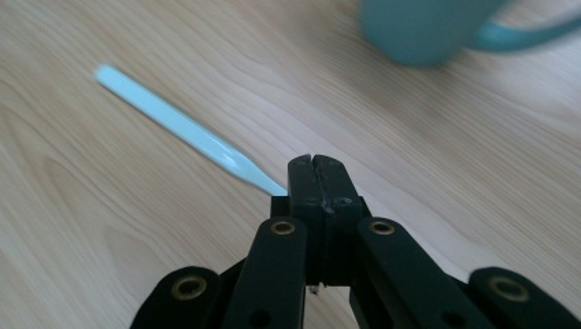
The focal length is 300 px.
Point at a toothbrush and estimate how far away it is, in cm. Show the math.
Position in the image: (185, 135)
Endpoints: (185, 141), (197, 123)
Apparent span = √((197 - 185)² + (141 - 123)²) = 22 px
True span ≈ 1.3 cm
Distance from the camera = focal length × true span / apparent span = 300 × 1.3 / 22 = 17.7 cm
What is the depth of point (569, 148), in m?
0.163
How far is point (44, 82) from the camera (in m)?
0.185
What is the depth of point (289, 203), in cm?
8.7
